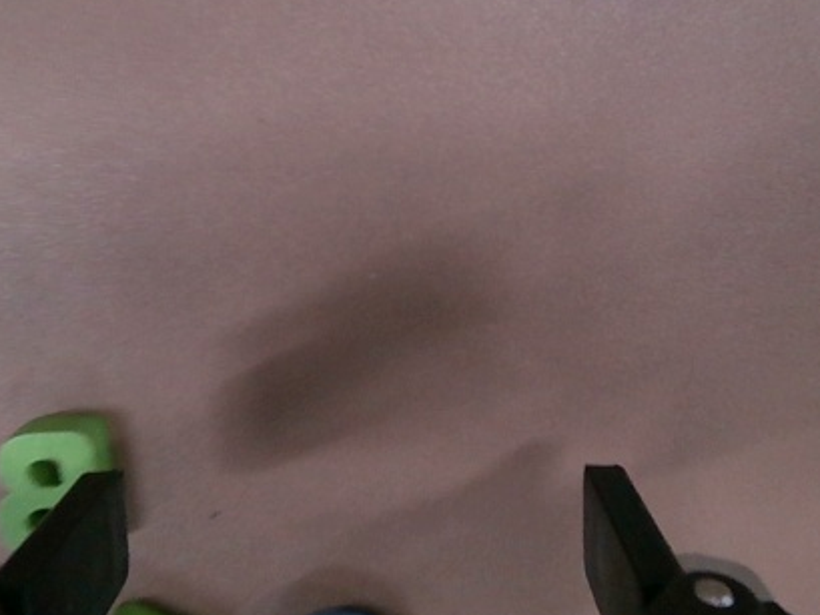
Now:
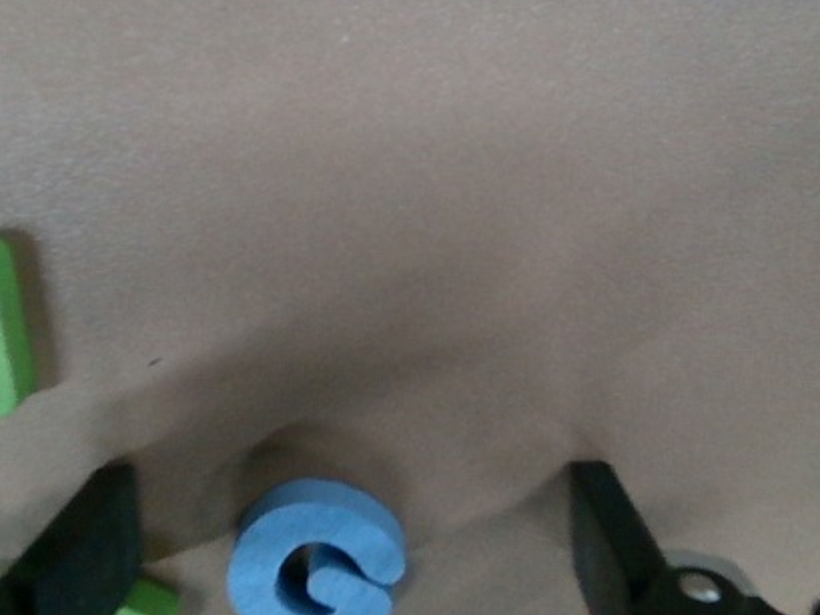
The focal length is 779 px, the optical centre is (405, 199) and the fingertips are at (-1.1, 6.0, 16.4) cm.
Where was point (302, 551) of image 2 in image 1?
out of view
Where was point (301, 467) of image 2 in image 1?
[333, 598]
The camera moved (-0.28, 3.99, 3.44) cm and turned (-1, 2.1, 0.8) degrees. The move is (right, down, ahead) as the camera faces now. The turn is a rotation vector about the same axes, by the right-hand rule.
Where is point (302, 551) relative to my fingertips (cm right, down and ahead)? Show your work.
Match in image 1: out of view, so can't triangulate
Depth by eye ~ 14.8 cm
Right of the camera = (x - centre x) * depth / focal length = (302 - 405) * 14.8 / 779 = -2.0 cm
Down from the camera = (y - centre y) * depth / focal length = (551 - 199) * 14.8 / 779 = 6.7 cm
From the fingertips = (right, down, depth) - fingertips = (-2.0, 6.7, 14.8) - (-1.1, 6.0, 16.4) = (-0.9, 0.7, -1.6) cm
Between the fingers? yes
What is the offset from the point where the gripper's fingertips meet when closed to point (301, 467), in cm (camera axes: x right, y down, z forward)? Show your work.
Match in image 1: (333, 598)
Lens distortion: small
Corrected for the turn = (333, 598) rotated by (1, -2.1, -0.8) degrees = (310, 584)
Shift in y = 584 - 467 = 117 px
Pixels from centre = 584 - 199 = 385 px
Depth = (focal length * move down - pixels from centre * move ahead) / shift = (779 * 3.99 - 385 * 3.44) / 117 = (3108.21 - 1324.4) / 117 = 1783.81 / 117 = 15.2 cm
Right of the camera = (x - centre x) * depth / focal length = (301 - 405) * 15.2 / 779 = -2.0 cm
Down from the camera = (y - centre y) * depth / focal length = (467 - 199) * 15.2 / 779 = 5.2 cm
From the fingertips = (right, down, depth) - fingertips = (-2.0, 5.2, 15.2) - (-1.1, 6.0, 16.4) = (-0.9, -0.8, -1.2) cm
Between the fingers? yes
